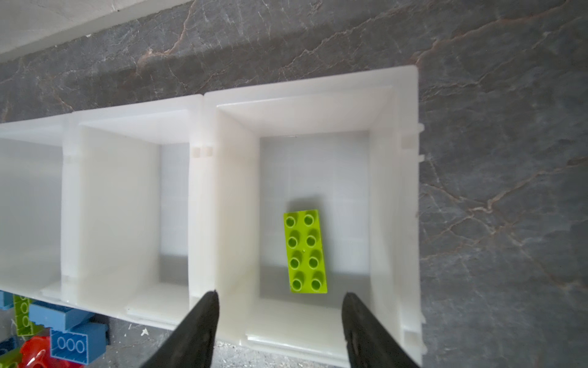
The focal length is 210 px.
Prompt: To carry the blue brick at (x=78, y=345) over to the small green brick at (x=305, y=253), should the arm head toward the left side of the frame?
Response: no

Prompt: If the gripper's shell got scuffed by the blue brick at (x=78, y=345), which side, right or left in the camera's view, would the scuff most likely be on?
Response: left

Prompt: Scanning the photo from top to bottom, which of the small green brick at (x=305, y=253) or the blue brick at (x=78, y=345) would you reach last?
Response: the blue brick

